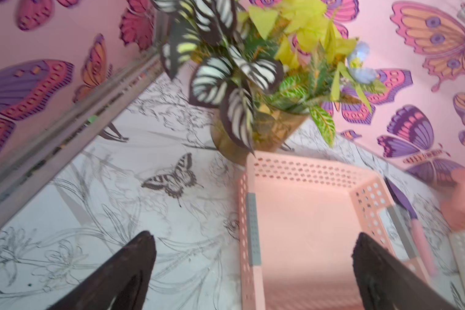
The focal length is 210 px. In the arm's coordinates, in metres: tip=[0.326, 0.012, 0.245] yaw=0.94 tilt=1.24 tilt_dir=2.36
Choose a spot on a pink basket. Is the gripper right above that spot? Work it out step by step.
Pink basket: at (316, 201)
Spot straight below the gripper: (179, 296)
Offset right in the picture ≈ 0.231 m
Offset up in the picture ≈ 0.148 m
Picture right, in the arm's axes = (cos(yaw), sin(yaw)) = (cos(0.94), sin(0.94)) = (0.590, 0.808)
Picture up, in the arm's axes = (-sin(yaw), cos(yaw)) = (-0.808, 0.590)
Move = offset right · picture right + offset up · picture up = 0.231 · (0.590, 0.808) + 0.148 · (-0.808, 0.590) = (0.017, 0.274) m
New position = tip + move = (0.326, 0.012) + (0.017, 0.274) = (0.343, 0.286) m
Distance to move = √(0.017² + 0.274²) = 0.275 m
Lined up (within 0.02 m)? 0.275 ≥ 0.02, so no
